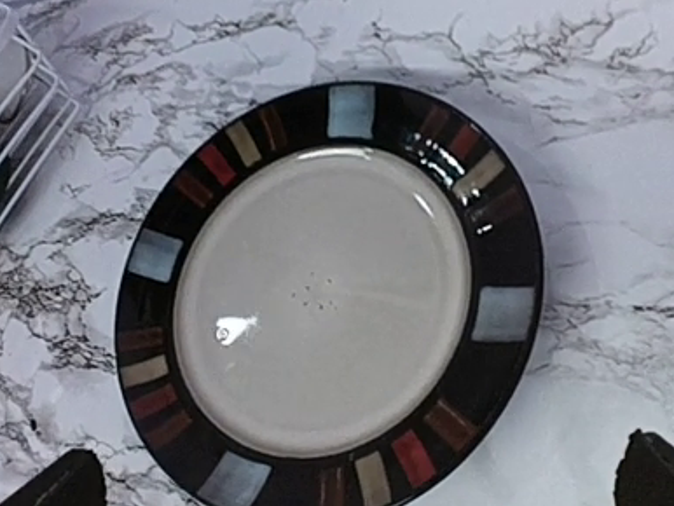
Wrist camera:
What is the Euclidean distance between the black-rimmed plate at (x=334, y=302) and the spot at pixel (x=159, y=376) in cm? Format: JSON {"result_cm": 9.9}
What's the camera's distance to the black-rimmed plate at (x=334, y=302) in cm? Format: JSON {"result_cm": 28.7}
What's the depth to the spot at pixel (x=165, y=145) in cm? Format: JSON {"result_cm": 39.1}
How far is the spot at pixel (x=165, y=145) to the spot at pixel (x=203, y=136) in cm? Format: JSON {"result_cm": 3.3}
Camera-to-spot at pixel (x=536, y=463) range in cm? Format: JSON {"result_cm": 23.2}
